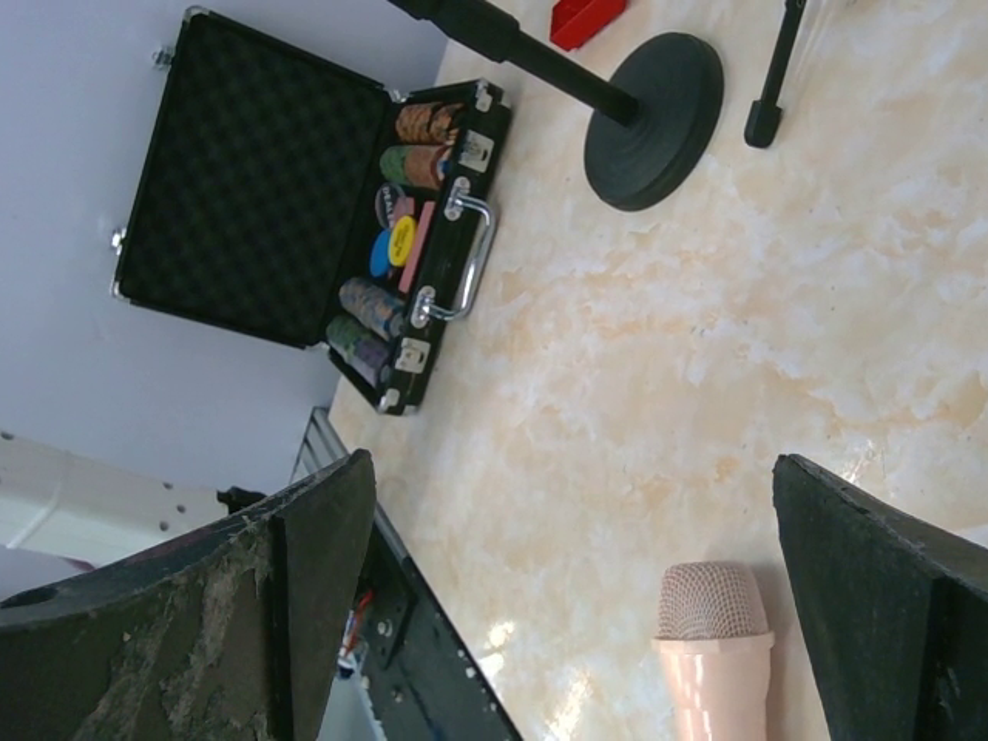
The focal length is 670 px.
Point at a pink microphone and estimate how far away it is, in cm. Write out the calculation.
Position in the image: (715, 639)
Opposite edges: (658, 651), (769, 651)
Size in the image = 769 − 658 = 111 px
Physical size ≈ 4.3 cm
Distance = focal length × physical size ÷ size in the image = 670 × 4.3 ÷ 111 = 26.0 cm
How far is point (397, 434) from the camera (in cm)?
63.5
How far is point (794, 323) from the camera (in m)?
0.307
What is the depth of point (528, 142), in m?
0.545
